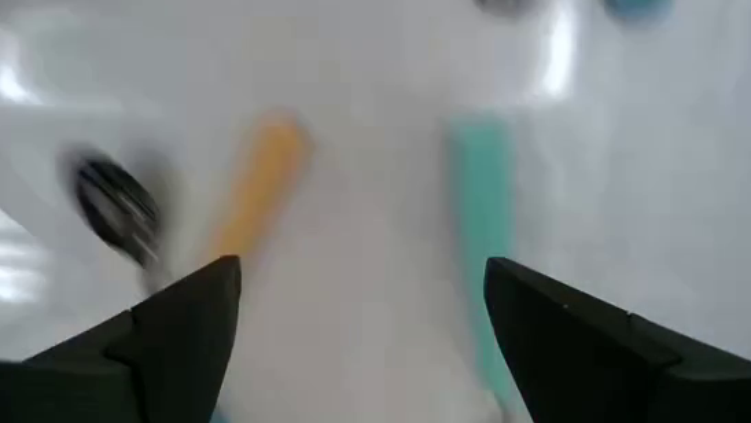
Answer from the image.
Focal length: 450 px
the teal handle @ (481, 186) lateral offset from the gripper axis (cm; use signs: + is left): -5.2
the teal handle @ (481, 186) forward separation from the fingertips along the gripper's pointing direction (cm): 7.2
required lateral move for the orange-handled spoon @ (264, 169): left
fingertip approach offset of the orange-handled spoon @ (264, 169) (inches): 3.5
